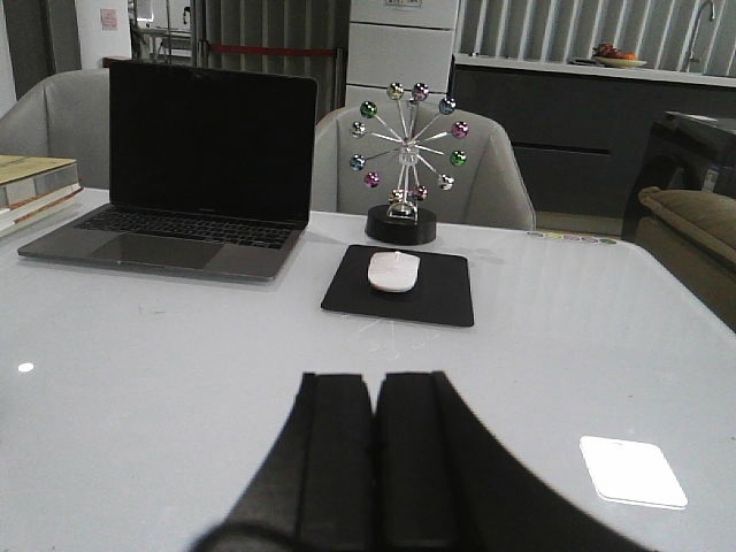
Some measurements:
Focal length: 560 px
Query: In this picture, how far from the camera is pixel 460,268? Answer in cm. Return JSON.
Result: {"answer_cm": 73.8}
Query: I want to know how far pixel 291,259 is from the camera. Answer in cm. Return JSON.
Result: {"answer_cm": 72.6}
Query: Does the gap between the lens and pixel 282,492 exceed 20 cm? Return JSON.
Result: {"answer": false}
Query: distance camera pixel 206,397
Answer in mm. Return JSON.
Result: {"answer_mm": 450}
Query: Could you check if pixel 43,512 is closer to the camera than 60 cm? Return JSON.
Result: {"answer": true}
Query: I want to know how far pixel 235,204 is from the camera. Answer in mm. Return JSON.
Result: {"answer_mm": 840}
